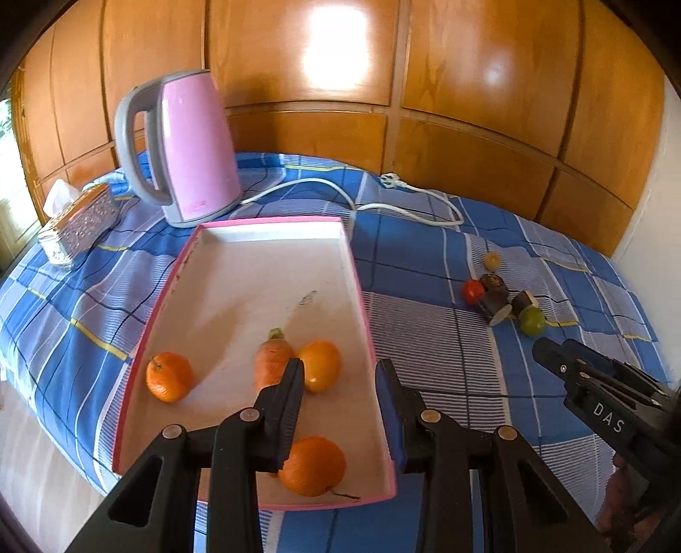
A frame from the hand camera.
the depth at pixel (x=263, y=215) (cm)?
Around 35.2 centimetres.
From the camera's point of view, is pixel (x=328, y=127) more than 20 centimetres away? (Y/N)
Y.
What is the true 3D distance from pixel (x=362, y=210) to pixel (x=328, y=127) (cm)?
Around 22.4 centimetres.
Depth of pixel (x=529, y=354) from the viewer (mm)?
Around 224 millimetres.
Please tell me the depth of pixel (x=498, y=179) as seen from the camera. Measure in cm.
Around 43.6 centimetres.
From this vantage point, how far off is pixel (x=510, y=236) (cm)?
Around 37.5 centimetres.
